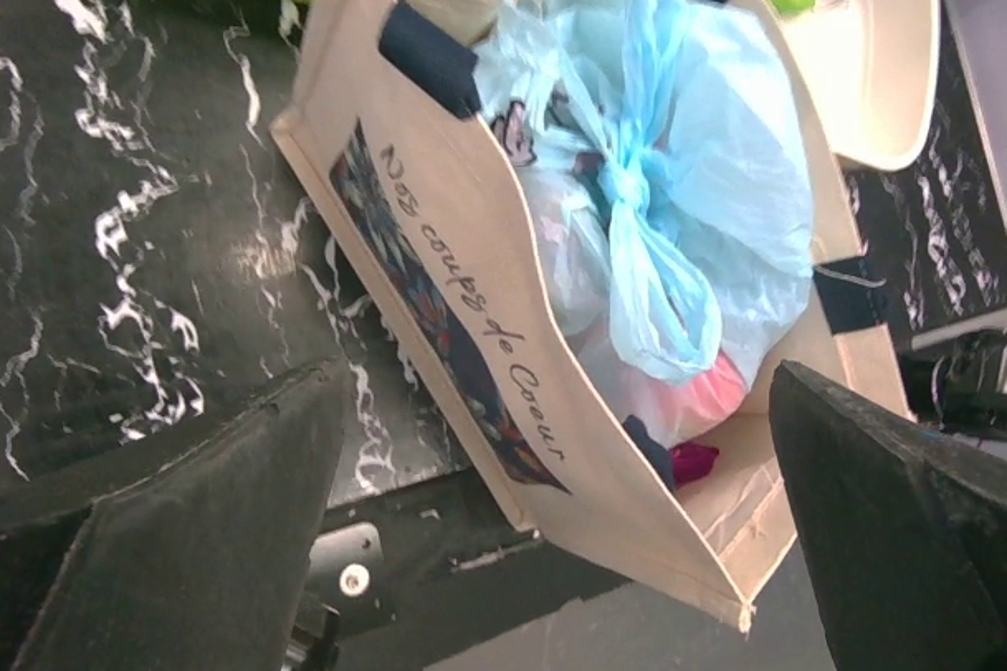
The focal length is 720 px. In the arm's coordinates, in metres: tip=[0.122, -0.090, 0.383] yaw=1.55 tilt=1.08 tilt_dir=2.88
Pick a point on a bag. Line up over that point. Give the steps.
Bag: at (382, 134)
Spot straight below the gripper: (338, 391)
Offset right in the image: about -0.008 m (as if seen from straight overhead; perspective puts the point's pixel right of the landing spot)
Offset up in the image: about 0.115 m
Image right, in the arm's axes = (cos(yaw), sin(yaw)) = (cos(1.55), sin(1.55)) = (0.021, 1.000)
Image up, in the arm's axes = (-sin(yaw), cos(yaw)) = (-1.000, 0.021)
Move = offset right * image right + offset up * image up = -0.008 * (0.021, 1.000) + 0.115 * (-1.000, 0.021) = (-0.115, -0.006) m
Goal = tip + move = (0.122, -0.090) + (-0.115, -0.006) = (0.007, -0.096) m
Distance to move = sqrt((-0.115)^2 + (-0.006)^2) = 0.115 m
Lined up before the move (within 0.02 m)? 0.115 >= 0.02, so no
